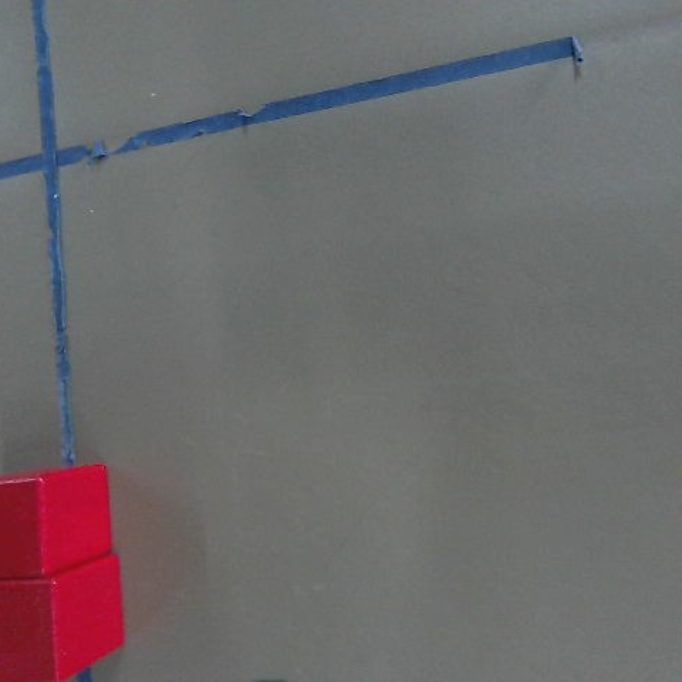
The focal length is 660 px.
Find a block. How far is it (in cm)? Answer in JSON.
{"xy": [37, 522], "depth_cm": 32.1}
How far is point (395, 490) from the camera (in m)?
0.336
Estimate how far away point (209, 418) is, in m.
0.360
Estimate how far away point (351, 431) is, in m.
0.343
